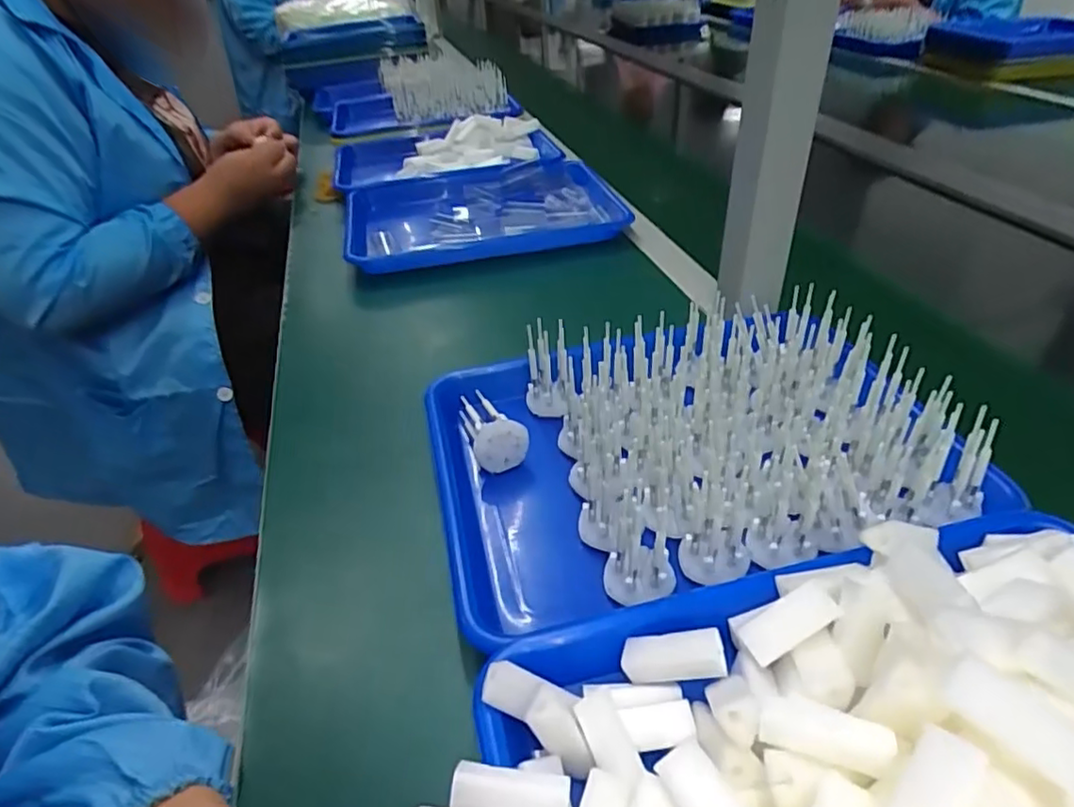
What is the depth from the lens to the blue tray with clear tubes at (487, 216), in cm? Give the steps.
Edge pixels: (343, 236), (620, 197)
True size across the view ≈ 35.2 cm
Size in pixels = √((620 − 343)² + (236 − 197)²) = 280 px
Focal length ≈ 630 px
Depth = focal length × true size / size in pixels = 630 × 35.2 / 280 = 79.2 cm
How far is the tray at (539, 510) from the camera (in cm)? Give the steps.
Edge pixels: (461, 635), (1016, 483)
True size across the view ≈ 37.6 cm
Size in pixels = √((1016 − 461)² + (635 − 483)²) = 575 px
Depth = focal length × true size / size in pixels = 630 × 37.6 / 575 = 41.2 cm
